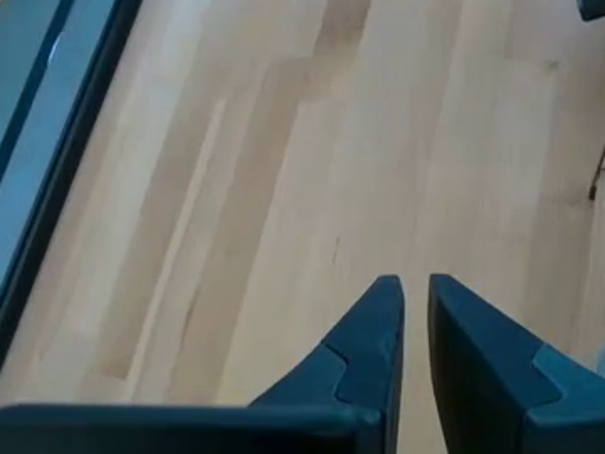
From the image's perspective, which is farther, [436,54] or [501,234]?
[436,54]

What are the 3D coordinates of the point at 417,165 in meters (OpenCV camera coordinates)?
(0.102, -0.054, 0.469)

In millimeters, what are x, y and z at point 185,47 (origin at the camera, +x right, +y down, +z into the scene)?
(-128, -199, 610)

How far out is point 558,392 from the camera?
0.195ft

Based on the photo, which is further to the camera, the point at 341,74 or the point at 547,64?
the point at 341,74

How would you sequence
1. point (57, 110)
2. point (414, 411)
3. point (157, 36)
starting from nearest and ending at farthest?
point (414, 411)
point (157, 36)
point (57, 110)

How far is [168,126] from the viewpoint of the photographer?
23.06 inches

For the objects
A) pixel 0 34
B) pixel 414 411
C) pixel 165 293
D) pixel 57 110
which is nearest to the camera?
pixel 414 411

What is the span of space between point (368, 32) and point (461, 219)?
21.5 centimetres

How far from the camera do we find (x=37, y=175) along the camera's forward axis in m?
1.866

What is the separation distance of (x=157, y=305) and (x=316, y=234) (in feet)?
0.548

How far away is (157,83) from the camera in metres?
0.609

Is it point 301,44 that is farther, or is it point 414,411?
point 301,44

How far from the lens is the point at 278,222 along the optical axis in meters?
0.504

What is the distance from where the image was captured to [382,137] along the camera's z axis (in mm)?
489

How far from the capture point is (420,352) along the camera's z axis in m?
0.424

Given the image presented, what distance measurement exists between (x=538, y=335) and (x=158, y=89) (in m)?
0.457

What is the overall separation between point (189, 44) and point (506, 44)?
1.120 ft

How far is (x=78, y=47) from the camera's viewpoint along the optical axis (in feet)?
6.498

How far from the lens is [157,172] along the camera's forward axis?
1.881ft

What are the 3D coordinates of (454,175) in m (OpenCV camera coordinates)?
(0.130, -0.044, 0.454)

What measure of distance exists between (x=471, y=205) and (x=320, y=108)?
0.580 feet

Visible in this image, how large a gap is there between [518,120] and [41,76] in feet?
6.433
